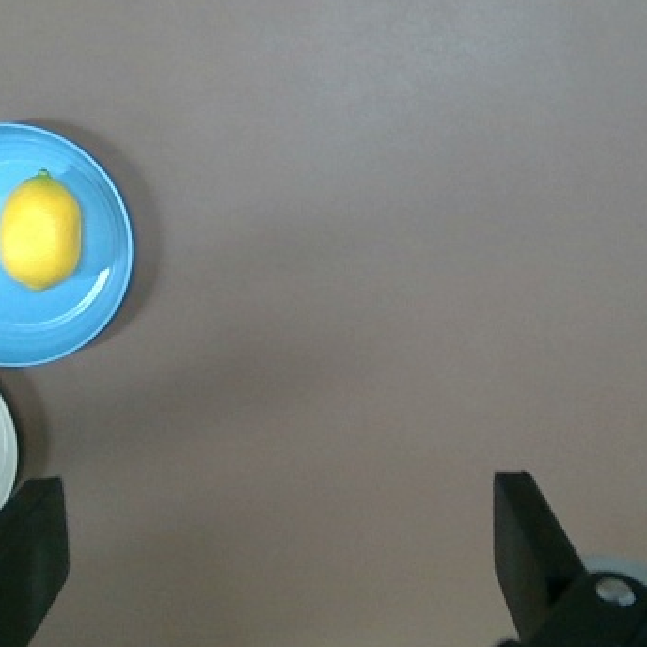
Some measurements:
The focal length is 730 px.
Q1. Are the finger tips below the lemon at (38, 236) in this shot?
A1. Yes.

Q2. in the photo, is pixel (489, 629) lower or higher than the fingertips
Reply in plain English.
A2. In the photo, pixel (489, 629) appears lower than the fingertips.

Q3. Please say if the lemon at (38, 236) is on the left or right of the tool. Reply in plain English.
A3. The lemon at (38, 236) is positioned to the gripper's left.

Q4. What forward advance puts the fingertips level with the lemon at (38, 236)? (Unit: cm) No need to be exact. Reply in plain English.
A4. The gripper's remaining advance to be level with the lemon at (38, 236) is 39 centimeters.

